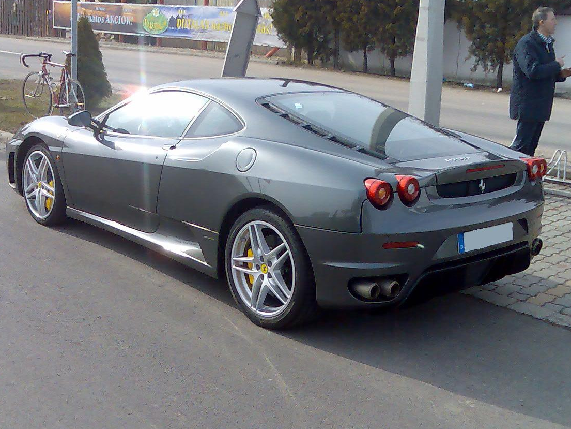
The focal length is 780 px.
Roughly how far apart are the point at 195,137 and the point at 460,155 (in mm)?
1680

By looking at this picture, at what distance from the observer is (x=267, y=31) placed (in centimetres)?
2918

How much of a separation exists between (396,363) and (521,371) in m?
0.64

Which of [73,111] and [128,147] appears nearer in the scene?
[128,147]

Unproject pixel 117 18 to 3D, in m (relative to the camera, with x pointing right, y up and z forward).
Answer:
(-7.77, 9.03, 35.38)

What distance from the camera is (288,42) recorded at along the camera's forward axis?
88.3 feet

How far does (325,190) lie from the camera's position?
4.08m

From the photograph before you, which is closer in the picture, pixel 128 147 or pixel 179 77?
pixel 128 147

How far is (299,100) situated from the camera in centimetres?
500

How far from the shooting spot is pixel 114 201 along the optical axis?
5.47 metres

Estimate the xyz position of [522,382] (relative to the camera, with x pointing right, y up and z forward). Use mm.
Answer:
(1185, -838, 3921)

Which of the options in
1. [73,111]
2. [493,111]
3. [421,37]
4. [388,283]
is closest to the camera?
[388,283]

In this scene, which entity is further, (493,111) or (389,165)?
(493,111)

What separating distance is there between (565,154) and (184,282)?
525cm

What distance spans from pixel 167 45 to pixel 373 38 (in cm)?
1243

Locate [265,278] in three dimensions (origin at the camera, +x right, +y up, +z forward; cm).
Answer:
(-11, -36, 443)

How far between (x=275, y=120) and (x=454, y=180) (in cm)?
114

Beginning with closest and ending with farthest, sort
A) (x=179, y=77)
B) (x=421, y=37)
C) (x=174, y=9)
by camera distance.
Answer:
(x=421, y=37) < (x=179, y=77) < (x=174, y=9)

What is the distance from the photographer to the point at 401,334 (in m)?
4.48

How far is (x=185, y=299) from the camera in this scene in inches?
194

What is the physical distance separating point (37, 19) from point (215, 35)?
45.4ft

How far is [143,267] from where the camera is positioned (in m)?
5.51

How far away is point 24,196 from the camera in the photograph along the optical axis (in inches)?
263
